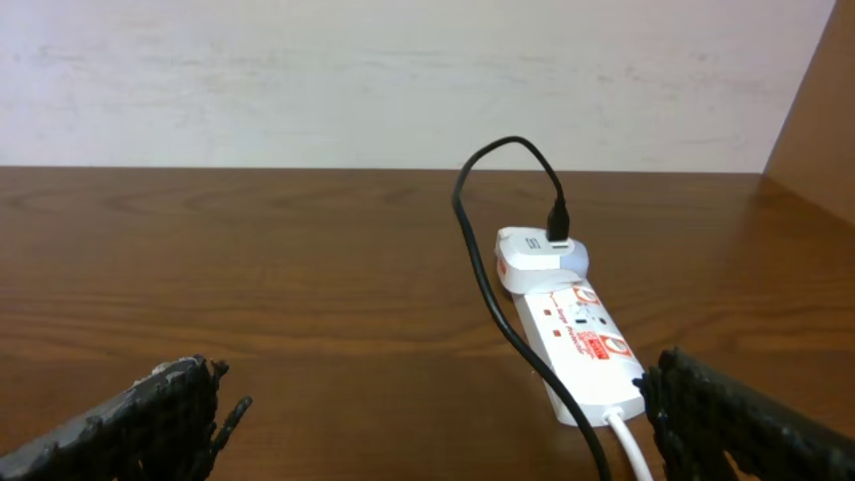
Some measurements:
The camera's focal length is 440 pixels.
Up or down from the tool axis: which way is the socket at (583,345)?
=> down
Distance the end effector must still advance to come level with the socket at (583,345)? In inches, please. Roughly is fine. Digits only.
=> 7
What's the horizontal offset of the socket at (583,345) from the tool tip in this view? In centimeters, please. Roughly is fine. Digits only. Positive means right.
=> 11
